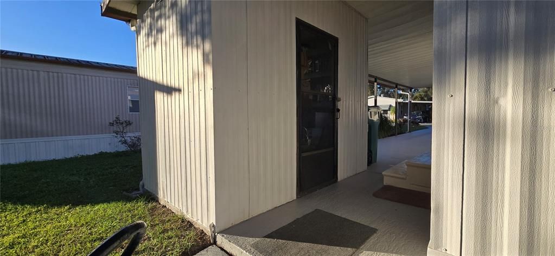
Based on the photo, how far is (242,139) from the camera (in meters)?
2.45

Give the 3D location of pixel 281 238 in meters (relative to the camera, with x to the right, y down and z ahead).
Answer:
(0.03, 1.00, 2.18)

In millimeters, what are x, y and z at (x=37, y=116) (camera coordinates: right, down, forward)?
(-7075, -343, 7129)

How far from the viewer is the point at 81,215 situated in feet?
9.34

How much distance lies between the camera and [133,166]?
5648mm

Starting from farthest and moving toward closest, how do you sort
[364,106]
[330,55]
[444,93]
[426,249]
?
[364,106], [330,55], [426,249], [444,93]

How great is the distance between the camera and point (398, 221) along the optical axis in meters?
2.47

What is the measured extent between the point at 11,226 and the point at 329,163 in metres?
3.87

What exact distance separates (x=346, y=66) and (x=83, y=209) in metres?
4.18

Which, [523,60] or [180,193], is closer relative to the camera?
[523,60]

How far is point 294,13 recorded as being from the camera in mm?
2986

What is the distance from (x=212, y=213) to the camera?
2279mm

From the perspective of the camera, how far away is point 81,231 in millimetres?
2459

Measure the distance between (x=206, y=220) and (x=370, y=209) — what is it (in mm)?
1801

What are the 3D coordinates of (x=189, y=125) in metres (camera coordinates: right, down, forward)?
(-0.92, -0.03, 2.54)

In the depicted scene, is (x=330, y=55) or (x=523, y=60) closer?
(x=523, y=60)

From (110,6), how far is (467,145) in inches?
172

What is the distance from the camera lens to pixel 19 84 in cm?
684

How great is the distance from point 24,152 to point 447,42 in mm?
9868

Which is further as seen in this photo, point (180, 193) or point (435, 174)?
point (180, 193)

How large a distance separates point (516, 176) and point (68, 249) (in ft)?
11.2

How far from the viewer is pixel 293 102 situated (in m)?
3.01

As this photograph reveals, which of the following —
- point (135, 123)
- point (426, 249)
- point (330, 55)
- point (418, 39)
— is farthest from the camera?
point (135, 123)
